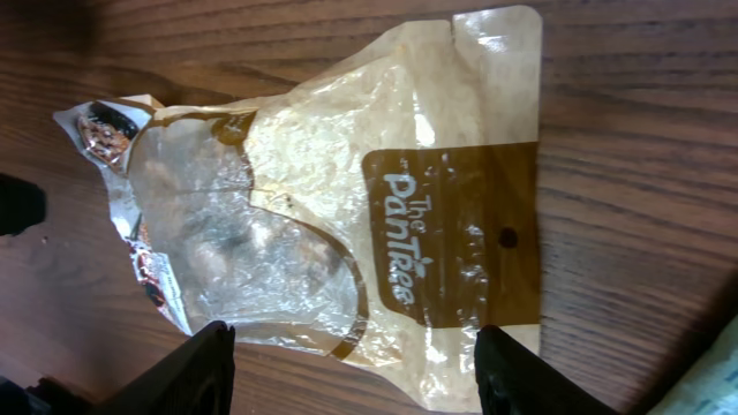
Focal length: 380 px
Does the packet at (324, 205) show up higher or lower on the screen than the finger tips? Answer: The packet at (324, 205) is higher in the picture.
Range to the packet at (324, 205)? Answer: The packet at (324, 205) sits 14.9 centimetres from the camera.
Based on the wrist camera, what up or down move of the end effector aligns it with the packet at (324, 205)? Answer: In the wrist view, the vertical jog that puts the tool tip in line with the packet at (324, 205) is 1.0 centimetres up.
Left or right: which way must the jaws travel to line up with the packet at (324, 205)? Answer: Relative to the gripper, the packet at (324, 205) is on the left.
